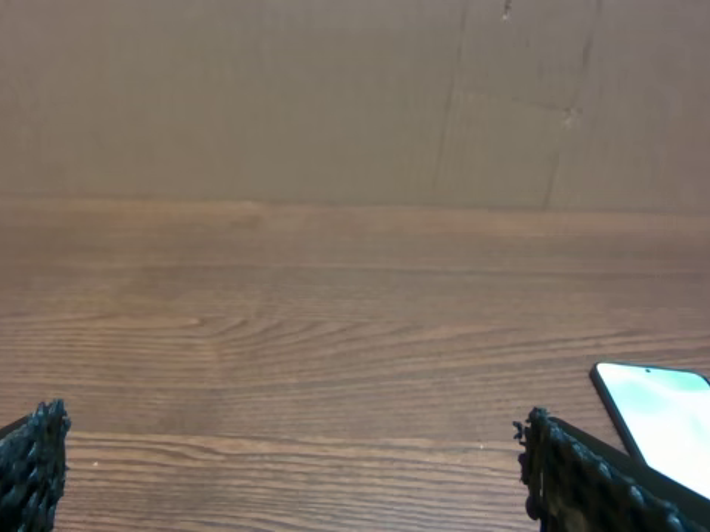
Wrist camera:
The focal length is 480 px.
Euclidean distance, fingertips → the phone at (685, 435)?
32.2 centimeters
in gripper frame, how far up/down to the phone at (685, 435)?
15.2 centimeters down
